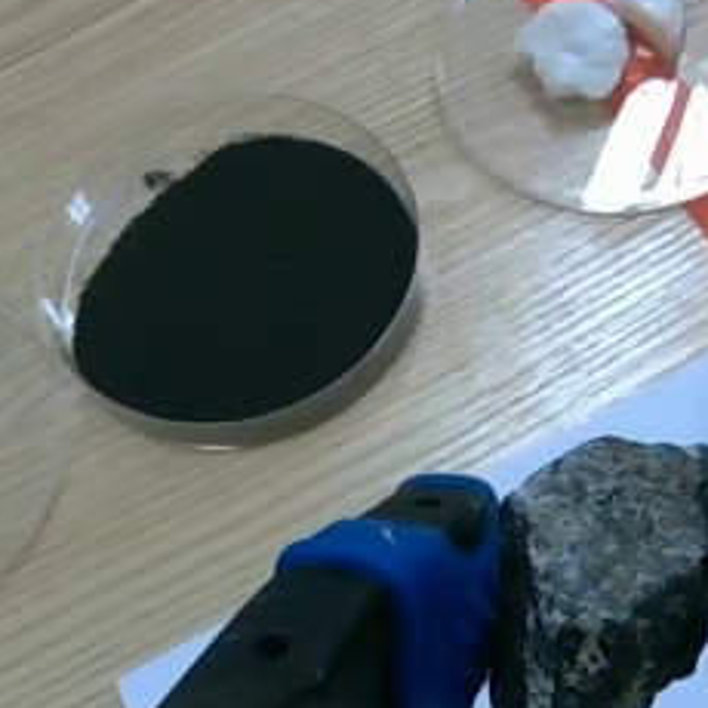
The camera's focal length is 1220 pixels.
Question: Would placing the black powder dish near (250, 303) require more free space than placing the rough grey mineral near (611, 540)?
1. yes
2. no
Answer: 1

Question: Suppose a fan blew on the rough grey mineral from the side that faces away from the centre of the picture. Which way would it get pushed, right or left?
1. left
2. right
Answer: 1

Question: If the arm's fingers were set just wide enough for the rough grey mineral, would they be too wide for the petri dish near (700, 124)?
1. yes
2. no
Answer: 2

